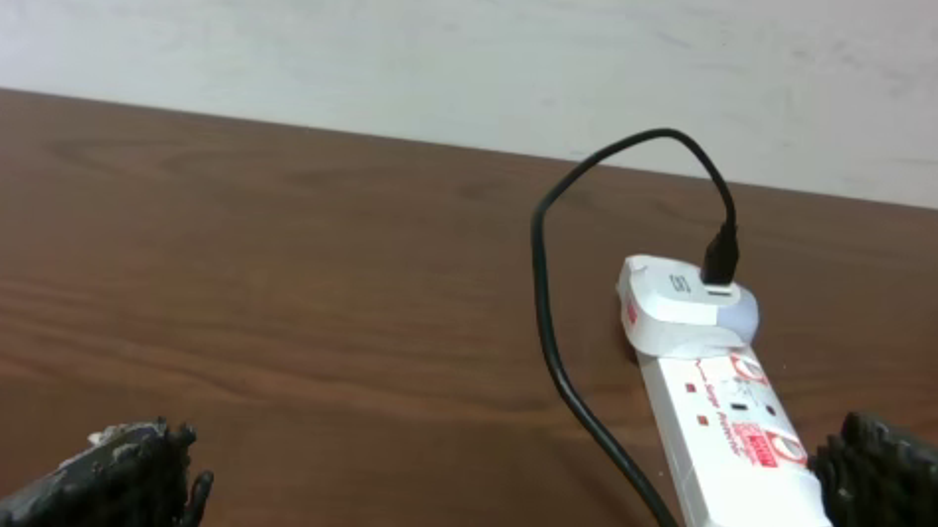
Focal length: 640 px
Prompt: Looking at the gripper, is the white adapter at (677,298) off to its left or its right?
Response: The white adapter at (677,298)? right.

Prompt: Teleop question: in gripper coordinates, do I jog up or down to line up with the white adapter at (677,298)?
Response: It's down in the gripper's frame.

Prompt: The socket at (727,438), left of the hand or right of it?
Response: The socket at (727,438)? right.

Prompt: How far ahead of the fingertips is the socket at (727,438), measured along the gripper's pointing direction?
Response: Looks like 6.4 in.

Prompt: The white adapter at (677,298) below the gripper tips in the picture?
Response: No.

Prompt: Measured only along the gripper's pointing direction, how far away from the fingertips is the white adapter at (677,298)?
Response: 8.9 in forward.

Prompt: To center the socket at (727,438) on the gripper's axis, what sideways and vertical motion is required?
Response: Shift 4.2 in right and 5.3 in down.

